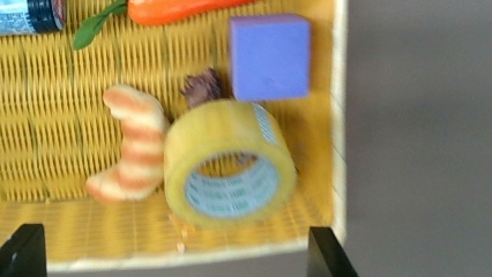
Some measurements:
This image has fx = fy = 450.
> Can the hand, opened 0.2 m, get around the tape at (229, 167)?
Yep.
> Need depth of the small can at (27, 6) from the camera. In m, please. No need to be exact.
Roughly 0.36 m.
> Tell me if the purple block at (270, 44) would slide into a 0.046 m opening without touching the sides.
Nope.
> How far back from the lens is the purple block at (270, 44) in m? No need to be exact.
Roughly 0.36 m.
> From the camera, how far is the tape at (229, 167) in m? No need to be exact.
Roughly 0.44 m.
